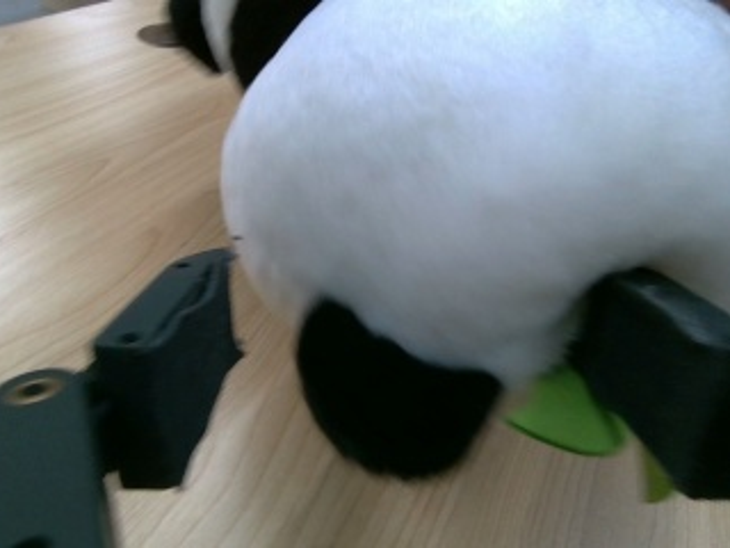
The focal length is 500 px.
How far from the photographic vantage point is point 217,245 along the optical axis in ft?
0.764

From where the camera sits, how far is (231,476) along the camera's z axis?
6.33 inches

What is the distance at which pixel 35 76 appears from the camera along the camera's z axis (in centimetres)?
31.4

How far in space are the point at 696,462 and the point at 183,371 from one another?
7.4cm

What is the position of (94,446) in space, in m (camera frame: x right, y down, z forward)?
(-0.032, 0.021, 0.058)

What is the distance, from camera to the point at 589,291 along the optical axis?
8.7 cm

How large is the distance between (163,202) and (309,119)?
0.176 metres

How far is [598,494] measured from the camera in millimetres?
178

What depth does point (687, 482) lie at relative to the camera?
70 millimetres

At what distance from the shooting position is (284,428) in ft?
0.576

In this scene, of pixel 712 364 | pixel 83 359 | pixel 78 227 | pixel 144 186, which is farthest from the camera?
pixel 144 186

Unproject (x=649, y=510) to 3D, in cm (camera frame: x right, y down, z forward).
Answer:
(10.1, 8.4, 17.7)

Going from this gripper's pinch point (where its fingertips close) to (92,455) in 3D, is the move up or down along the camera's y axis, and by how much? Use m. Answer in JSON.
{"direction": "down", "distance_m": 0.019}

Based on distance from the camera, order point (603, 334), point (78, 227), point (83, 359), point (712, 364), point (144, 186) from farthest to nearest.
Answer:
1. point (144, 186)
2. point (78, 227)
3. point (83, 359)
4. point (603, 334)
5. point (712, 364)

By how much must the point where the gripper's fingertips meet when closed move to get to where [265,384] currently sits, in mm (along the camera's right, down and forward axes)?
(-45, 40, 75)

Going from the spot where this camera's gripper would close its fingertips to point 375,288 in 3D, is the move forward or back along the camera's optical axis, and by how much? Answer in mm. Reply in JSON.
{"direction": "back", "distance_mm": 26}

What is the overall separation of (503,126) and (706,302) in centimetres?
4.2

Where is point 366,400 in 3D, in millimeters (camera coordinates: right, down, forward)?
(0, 23, 90)

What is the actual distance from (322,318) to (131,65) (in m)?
0.338

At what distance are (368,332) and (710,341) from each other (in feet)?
0.166

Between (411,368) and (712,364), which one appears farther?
(411,368)

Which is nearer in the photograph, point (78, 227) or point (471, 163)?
point (471, 163)

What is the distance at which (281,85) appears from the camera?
99 millimetres

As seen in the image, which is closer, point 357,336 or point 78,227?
point 357,336

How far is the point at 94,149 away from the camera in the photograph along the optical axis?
27.0 cm

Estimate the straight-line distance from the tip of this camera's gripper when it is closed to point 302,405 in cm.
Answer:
9.0
